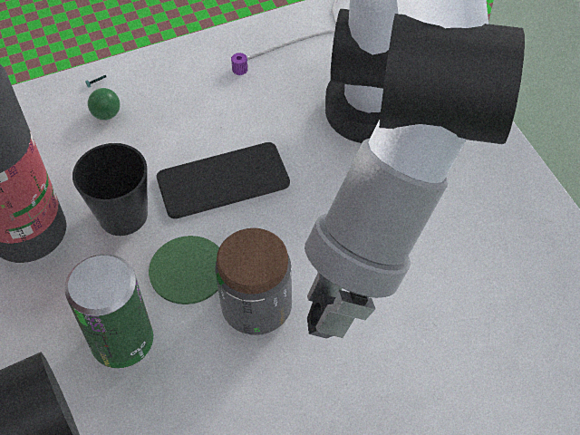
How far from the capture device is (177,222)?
0.966 meters

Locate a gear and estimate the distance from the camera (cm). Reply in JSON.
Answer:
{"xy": [239, 63], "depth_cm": 108.3}

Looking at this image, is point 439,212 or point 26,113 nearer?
point 439,212

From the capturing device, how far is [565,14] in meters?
1.192

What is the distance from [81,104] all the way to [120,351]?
382 millimetres

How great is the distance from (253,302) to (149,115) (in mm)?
351

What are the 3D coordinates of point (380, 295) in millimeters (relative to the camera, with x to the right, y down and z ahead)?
(71, 62, 664)

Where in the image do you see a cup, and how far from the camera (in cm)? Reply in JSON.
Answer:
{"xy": [114, 180], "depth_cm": 96.4}

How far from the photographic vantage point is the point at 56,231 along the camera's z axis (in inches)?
36.85

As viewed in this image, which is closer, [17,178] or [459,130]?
[459,130]

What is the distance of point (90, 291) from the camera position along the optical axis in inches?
30.50

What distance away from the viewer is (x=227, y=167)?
1.001m

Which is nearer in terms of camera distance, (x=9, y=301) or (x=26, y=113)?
(x=9, y=301)

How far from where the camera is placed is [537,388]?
84.5 centimetres

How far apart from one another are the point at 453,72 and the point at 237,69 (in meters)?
0.551

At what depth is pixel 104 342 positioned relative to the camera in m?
0.809

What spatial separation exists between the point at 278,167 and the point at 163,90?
0.662 ft

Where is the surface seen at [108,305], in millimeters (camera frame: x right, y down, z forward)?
(-166, 81, 766)

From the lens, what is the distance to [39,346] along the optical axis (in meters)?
0.878
